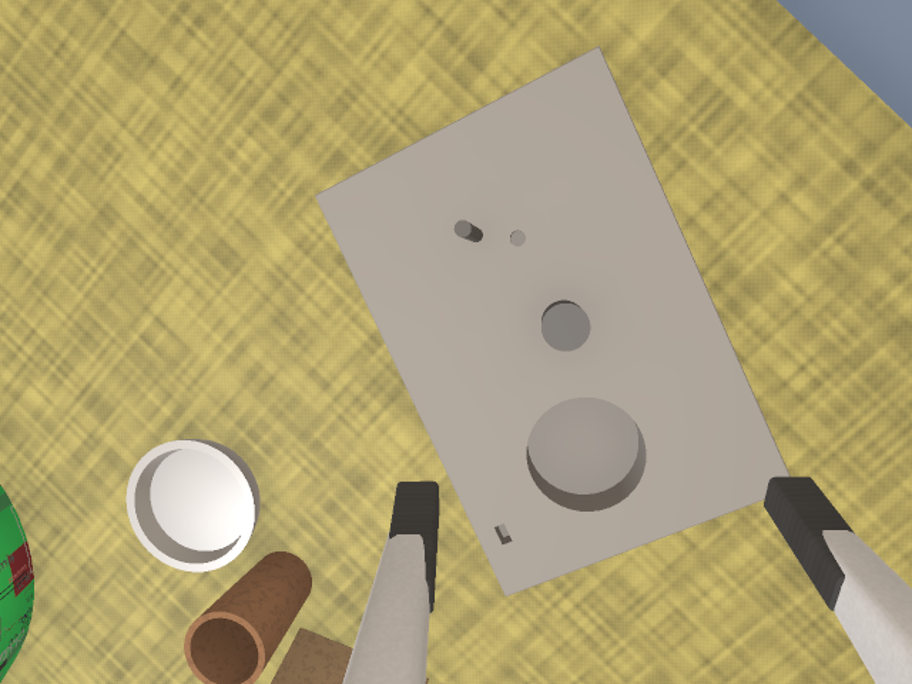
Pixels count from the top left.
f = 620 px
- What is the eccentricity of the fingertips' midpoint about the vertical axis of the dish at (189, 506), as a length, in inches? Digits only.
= 7.7
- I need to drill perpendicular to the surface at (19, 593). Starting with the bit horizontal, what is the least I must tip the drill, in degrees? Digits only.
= 19
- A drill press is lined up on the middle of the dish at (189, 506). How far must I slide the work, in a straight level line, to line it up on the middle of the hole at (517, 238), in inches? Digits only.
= 8.1
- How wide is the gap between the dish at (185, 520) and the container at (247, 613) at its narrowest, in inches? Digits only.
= 0.4
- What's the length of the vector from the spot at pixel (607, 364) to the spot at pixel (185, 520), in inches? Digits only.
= 9.1
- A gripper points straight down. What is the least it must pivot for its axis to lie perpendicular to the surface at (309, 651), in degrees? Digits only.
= 67
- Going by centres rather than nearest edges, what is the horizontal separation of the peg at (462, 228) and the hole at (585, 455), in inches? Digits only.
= 3.6
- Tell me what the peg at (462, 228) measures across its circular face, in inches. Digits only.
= 0.2
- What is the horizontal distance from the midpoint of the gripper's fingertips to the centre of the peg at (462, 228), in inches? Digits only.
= 2.7
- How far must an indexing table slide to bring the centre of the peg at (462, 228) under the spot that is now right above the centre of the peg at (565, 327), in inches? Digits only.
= 1.8
